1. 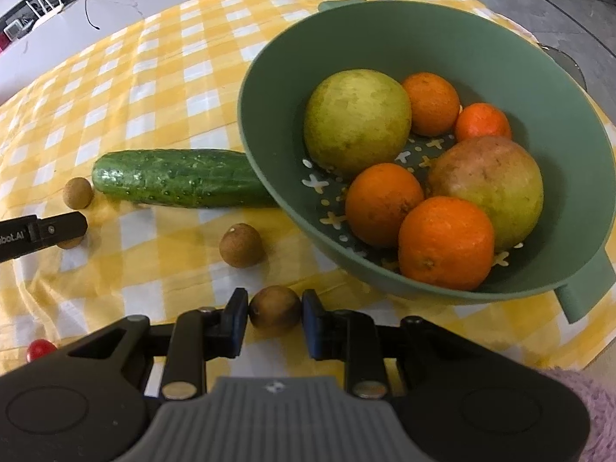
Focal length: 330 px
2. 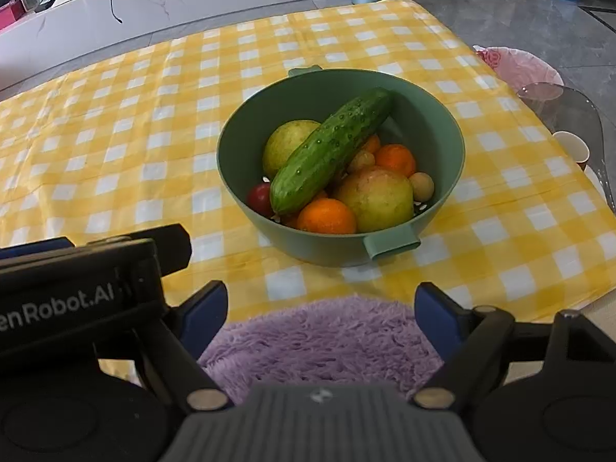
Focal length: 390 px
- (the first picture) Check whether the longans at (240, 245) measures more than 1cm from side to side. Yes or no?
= yes
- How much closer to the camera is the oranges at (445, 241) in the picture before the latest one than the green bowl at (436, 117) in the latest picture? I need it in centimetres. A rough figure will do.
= 23
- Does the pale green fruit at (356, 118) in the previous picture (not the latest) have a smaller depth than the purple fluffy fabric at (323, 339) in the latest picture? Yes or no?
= yes
